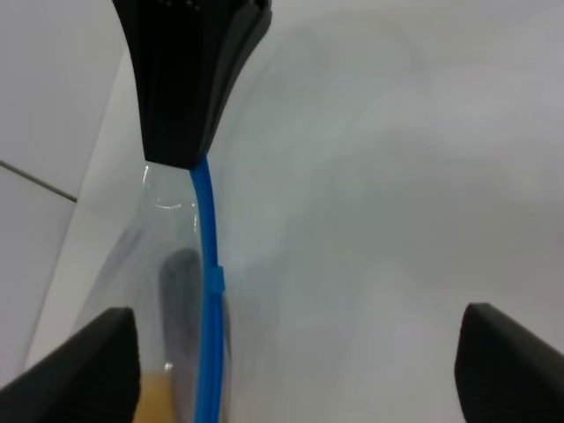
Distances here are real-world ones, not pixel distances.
Based on this photo, what's the distance between pixel (103,143) and pixel (329,124)? Looks like 24.7 cm.
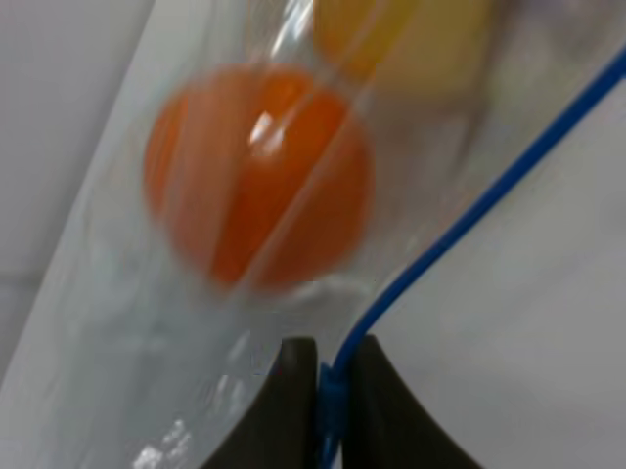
Based on this photo, what's the distance between pixel (458,309) and pixel (364,433)? Looks like 8.5 cm.
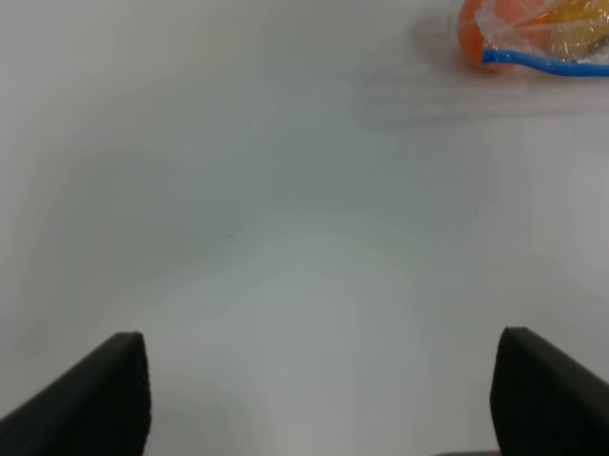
Based on this photo, what's the distance between pixel (355,156) and pixel (204,401)? Looks like 22.5 cm.
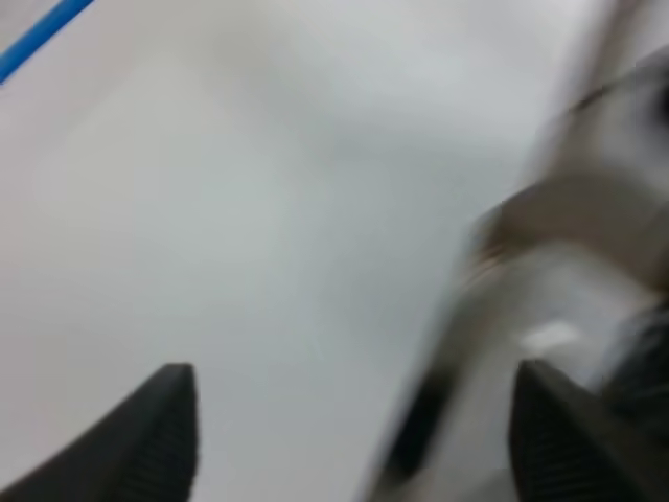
Based on this photo, what's the distance between pixel (385,202) and pixel (361,70)? Looks like 8.1 cm.
